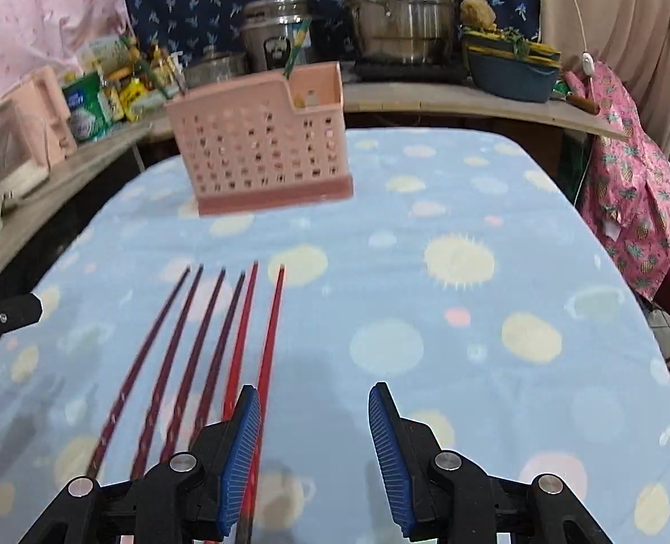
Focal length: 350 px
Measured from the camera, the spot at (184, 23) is 974 mm away.
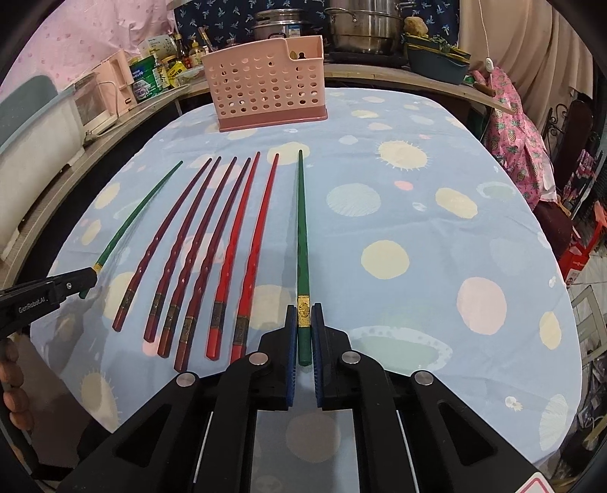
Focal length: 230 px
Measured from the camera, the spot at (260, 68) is 257 mm away.
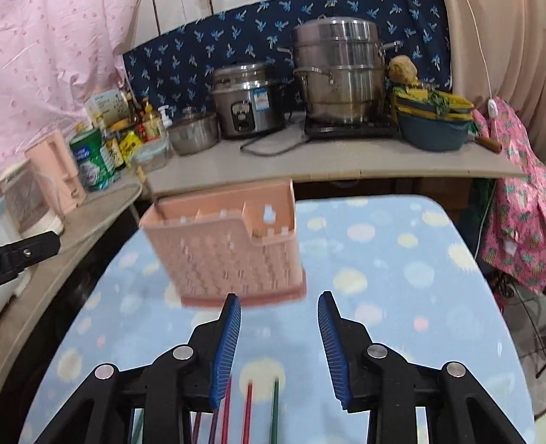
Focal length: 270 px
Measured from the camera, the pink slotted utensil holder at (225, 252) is 304 mm away.
